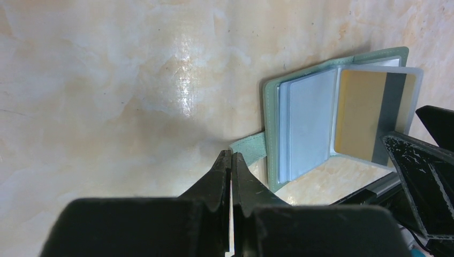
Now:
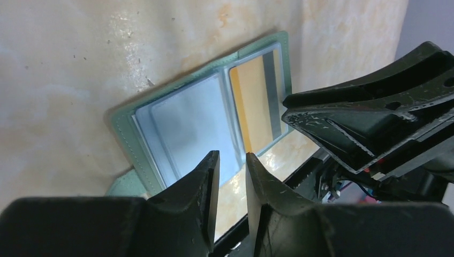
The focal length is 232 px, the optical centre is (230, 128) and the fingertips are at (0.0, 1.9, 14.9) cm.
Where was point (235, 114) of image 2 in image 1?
[336, 110]
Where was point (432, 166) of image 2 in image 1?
out of view
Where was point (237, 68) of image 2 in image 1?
[350, 71]
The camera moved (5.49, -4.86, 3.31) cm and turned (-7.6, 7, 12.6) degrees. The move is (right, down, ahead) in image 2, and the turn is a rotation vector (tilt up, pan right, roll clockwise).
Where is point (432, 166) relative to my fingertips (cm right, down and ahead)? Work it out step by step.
Match in image 1: out of view, so can't triangulate
Estimated depth ≈ 19.4 cm
Right of the camera ≈ 17.1 cm
Down from the camera ≈ 3.2 cm
From the fingertips = (right, down, depth) - fingertips = (17.1, 3.2, 19.4) - (0.0, 1.9, 14.9) = (17.1, 1.3, 4.5) cm
Between the fingers? no
